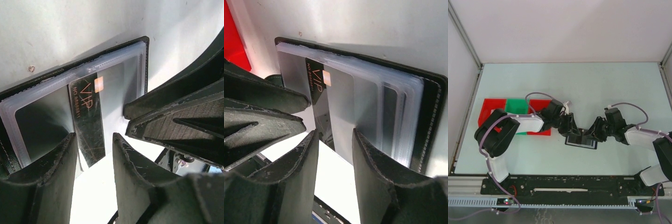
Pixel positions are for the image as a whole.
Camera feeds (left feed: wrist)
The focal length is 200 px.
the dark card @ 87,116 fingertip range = 0.8in
